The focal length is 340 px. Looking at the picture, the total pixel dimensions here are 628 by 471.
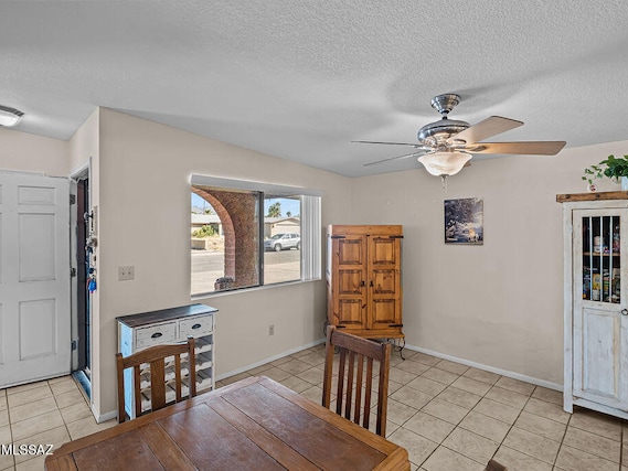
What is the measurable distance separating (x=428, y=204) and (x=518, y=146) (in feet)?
7.41

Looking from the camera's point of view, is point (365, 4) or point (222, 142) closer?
point (365, 4)

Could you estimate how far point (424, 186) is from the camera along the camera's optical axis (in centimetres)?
434

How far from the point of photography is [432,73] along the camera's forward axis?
1895mm

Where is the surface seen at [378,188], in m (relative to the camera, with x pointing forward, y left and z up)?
(4.79, -0.89, 0.66)

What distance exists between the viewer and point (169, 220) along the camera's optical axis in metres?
3.03

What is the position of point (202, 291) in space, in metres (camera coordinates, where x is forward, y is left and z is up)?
(3.46, 1.14, -0.58)

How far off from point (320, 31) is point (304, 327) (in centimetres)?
359

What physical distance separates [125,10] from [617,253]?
363cm

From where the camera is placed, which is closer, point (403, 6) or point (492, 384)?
point (403, 6)

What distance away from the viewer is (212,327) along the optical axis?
2.98 metres

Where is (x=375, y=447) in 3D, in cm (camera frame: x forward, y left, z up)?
(129, -23, -80)

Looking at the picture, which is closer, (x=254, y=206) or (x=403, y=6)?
(x=403, y=6)

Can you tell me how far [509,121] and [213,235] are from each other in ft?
9.39

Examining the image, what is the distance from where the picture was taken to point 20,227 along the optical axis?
3235 millimetres

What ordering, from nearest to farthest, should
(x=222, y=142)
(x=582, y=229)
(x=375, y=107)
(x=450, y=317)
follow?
(x=375, y=107), (x=582, y=229), (x=222, y=142), (x=450, y=317)

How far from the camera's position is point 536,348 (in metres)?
3.54

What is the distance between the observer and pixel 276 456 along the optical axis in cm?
123

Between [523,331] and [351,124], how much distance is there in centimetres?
282

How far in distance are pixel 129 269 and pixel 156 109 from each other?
4.25 ft

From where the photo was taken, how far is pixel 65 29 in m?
1.56

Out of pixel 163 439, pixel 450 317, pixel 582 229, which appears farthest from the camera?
pixel 450 317

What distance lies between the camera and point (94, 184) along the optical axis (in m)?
2.66
